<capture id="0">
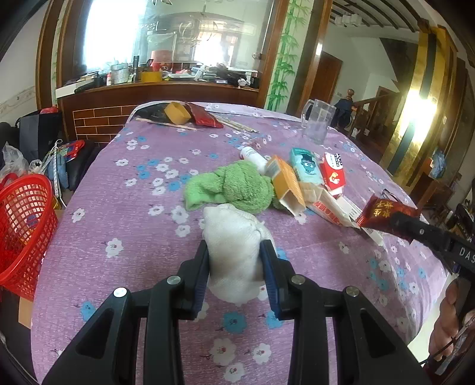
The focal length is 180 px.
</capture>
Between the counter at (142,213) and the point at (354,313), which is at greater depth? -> the counter at (142,213)
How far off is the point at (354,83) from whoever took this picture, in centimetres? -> 348.1 cm
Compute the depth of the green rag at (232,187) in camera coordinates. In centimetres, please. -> 22.1 cm
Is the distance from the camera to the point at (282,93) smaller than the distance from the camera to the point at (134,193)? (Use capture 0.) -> nope
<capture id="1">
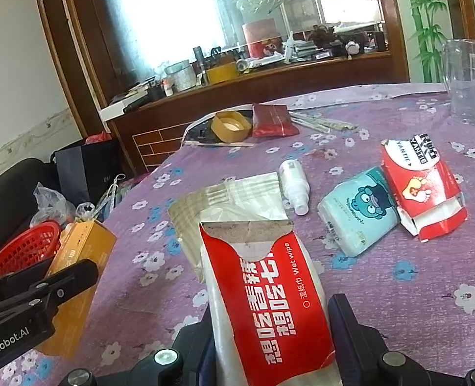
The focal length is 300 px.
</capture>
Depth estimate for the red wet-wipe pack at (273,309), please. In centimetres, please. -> 9.8 cm
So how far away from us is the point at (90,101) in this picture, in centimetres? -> 147.0 cm
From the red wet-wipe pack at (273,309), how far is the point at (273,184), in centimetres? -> 6.2 cm
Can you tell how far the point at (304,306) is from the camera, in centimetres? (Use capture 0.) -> 6.1 cm
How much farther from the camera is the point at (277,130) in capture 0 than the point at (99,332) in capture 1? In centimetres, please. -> 33.4 cm
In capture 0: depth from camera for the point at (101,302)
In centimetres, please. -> 11.7 cm
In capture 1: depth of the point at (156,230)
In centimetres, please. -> 38.8 cm
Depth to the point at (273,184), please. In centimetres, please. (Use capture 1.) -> 14.0 cm
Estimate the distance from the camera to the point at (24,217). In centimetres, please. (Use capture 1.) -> 110.2 cm
